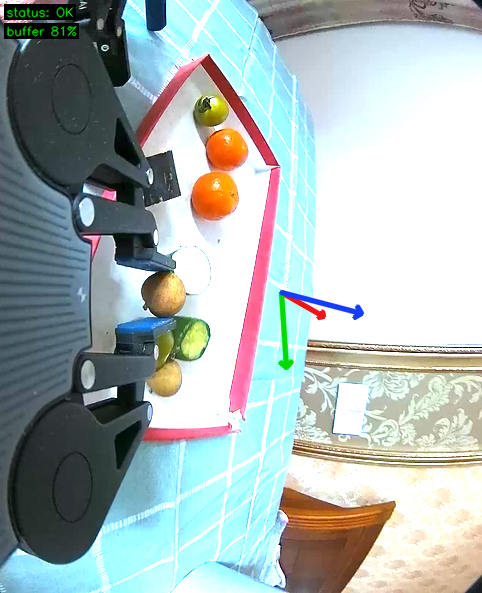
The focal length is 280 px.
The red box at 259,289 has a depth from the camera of 300 millimeters.
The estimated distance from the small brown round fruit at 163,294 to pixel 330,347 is 718 millimeters.
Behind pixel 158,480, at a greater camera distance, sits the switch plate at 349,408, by 538 millimeters.
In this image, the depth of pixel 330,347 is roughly 761 millimeters.
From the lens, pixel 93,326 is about 161 millimeters away.
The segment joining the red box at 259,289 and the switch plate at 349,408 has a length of 655 millimeters.
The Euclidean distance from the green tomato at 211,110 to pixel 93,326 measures 214 millimeters.
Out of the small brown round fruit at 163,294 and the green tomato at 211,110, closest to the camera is the small brown round fruit.
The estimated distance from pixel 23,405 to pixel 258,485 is 487 millimeters.
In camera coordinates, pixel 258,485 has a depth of 399 millimeters.
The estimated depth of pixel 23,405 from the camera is 36 millimeters.
